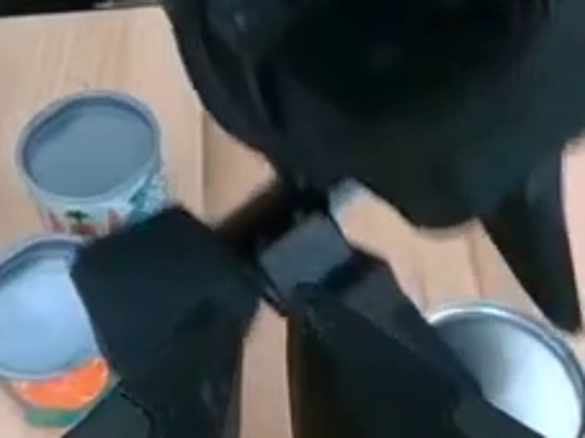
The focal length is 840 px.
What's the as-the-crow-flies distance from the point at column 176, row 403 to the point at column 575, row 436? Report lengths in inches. I get 10.0 inches.
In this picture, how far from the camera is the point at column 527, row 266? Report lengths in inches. Looks like 10.4 inches.
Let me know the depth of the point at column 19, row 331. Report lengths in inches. The depth is 12.4 inches.
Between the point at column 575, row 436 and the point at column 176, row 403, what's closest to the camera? Pretty sure it's the point at column 176, row 403.
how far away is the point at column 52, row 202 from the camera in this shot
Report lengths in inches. Maybe 13.6 inches.
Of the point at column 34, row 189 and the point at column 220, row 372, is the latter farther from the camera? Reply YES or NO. NO
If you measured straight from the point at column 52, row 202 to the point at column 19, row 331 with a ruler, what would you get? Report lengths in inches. It's about 2.3 inches.
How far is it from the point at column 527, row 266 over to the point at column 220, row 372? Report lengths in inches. Best guess: 7.8 inches.
